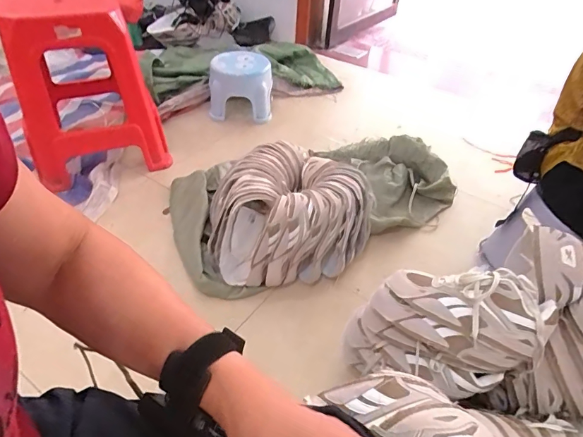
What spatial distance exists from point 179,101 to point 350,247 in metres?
0.894

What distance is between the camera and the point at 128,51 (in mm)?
1057

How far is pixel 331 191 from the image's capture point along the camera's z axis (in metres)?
0.980

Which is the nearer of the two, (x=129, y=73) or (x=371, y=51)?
(x=129, y=73)

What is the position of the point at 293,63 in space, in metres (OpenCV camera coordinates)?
(0.010, -0.631, 1.631)

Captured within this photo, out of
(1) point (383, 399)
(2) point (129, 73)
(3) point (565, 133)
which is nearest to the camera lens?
(1) point (383, 399)

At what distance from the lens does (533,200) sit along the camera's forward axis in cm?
93.3

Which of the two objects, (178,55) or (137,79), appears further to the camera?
(178,55)

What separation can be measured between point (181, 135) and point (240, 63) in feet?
1.049

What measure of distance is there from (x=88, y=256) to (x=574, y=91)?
3.172 ft

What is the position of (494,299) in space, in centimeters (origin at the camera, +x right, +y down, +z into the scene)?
(29.2, 11.7, 57.5)

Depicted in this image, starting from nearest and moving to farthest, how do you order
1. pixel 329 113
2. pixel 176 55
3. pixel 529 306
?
pixel 529 306 < pixel 329 113 < pixel 176 55

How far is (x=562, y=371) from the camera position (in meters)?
0.600

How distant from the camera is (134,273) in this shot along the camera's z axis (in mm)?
307

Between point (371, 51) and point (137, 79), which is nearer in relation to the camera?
point (137, 79)

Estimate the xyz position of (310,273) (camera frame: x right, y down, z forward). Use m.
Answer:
(0.047, 0.136, 0.999)

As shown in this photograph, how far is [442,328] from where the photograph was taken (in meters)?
0.594

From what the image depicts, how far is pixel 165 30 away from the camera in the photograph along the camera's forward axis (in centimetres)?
173.2

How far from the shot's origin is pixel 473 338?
56.9 cm

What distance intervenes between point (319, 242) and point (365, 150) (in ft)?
1.368

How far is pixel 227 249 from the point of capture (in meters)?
0.938

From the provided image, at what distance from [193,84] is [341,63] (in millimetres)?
699

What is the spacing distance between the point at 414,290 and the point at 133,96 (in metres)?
0.923
